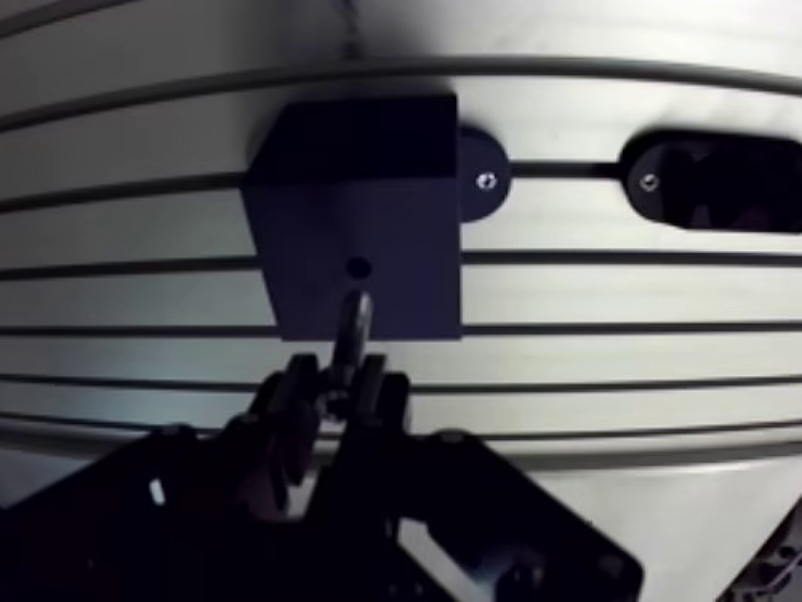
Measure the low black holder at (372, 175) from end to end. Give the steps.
Physical span ~ 9.9 cm
Edge pixels: (374, 99), (377, 339)
Span in the image = sqrt((377 - 374)**2 + (339 - 99)**2) = 240 px
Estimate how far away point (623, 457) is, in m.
0.419
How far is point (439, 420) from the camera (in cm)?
39.3
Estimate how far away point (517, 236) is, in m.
0.295
